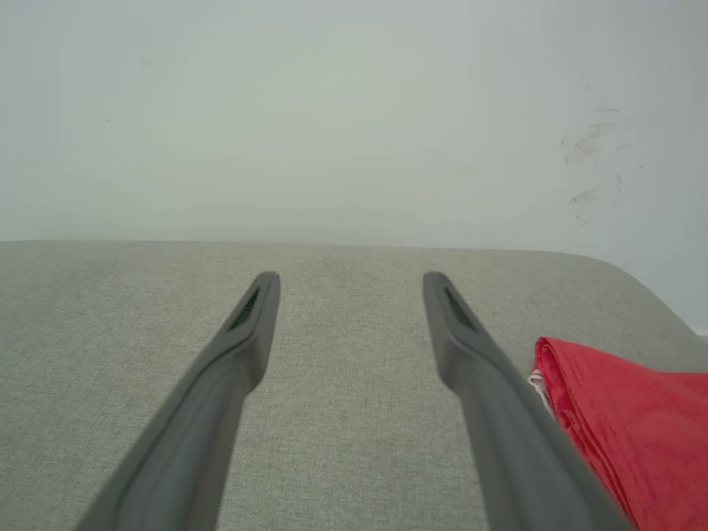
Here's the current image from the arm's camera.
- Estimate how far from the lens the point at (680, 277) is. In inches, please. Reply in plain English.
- Measured from the camera, the point at (680, 277) is 27.4 inches away.
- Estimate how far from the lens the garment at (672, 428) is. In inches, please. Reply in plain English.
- Measured from the camera, the garment at (672, 428) is 8.9 inches away.
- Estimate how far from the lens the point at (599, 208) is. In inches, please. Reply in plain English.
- Measured from the camera, the point at (599, 208) is 25.3 inches away.
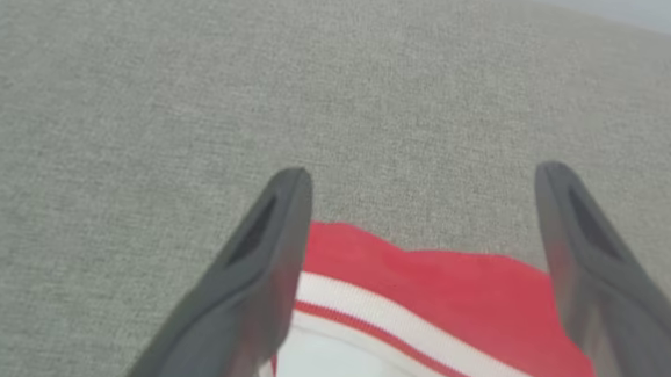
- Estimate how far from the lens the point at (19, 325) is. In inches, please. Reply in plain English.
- Measured from the camera, the point at (19, 325) is 8.2 inches away.
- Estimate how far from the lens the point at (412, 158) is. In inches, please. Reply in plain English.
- Measured from the camera, the point at (412, 158) is 10.7 inches away.
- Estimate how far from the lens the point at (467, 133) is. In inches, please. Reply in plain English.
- Measured from the camera, the point at (467, 133) is 11.4 inches away.
